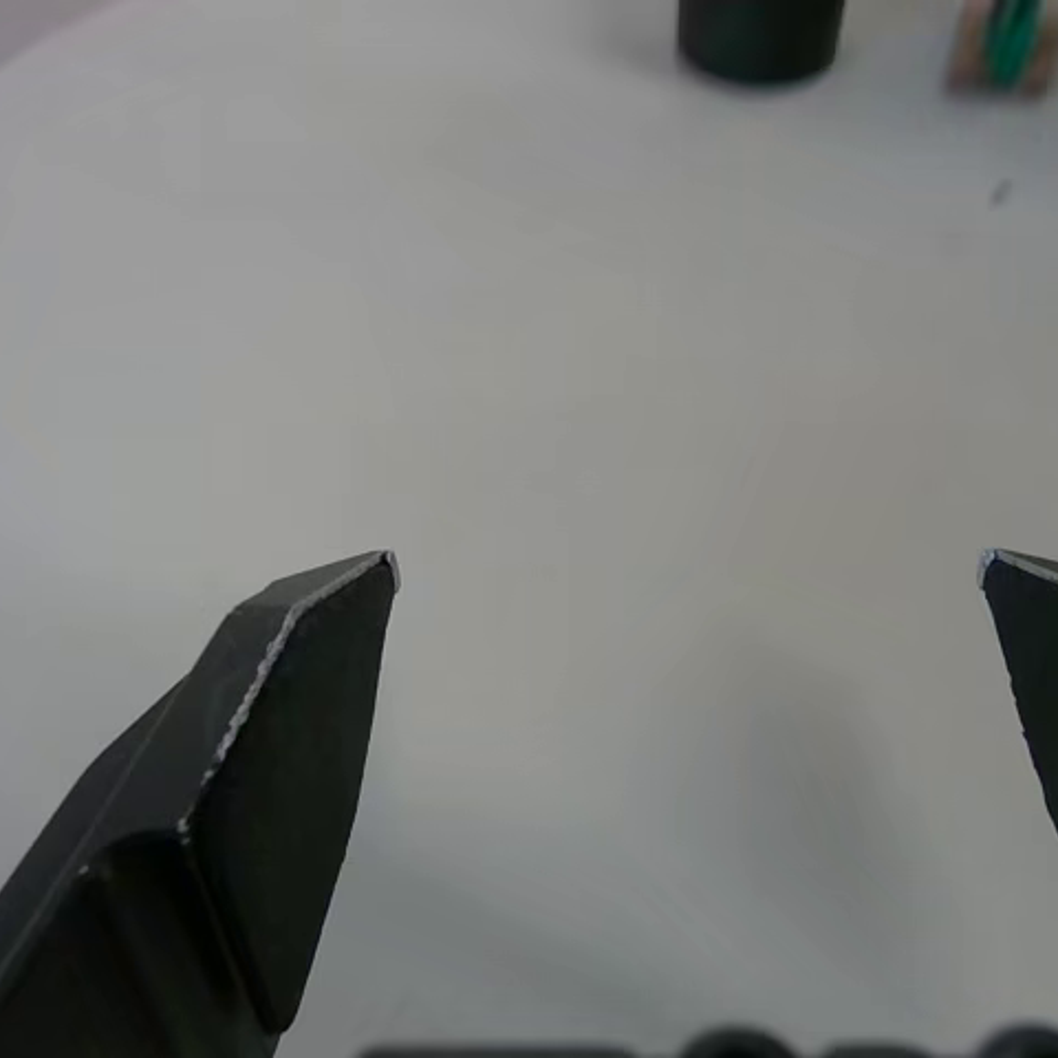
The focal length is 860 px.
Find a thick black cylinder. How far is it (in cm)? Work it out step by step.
Pixel: (759, 42)
Edge pixels: (679, 41), (836, 41)
Size in the image = 836 - 679 = 157 px
Actual size ≈ 4.5 cm
Depth = focal length × actual size / size in the image = 860 × 4.5 / 157 = 24.6 cm
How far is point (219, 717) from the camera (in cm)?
6.3
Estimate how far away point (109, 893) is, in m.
0.055
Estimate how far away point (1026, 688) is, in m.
0.092
